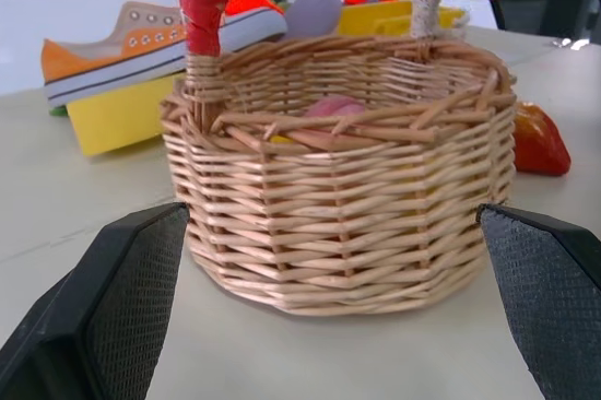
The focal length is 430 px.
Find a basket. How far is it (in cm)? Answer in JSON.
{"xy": [330, 215], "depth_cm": 18.0}
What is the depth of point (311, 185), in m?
0.176
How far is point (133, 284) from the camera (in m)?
0.071
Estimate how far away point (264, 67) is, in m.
0.319
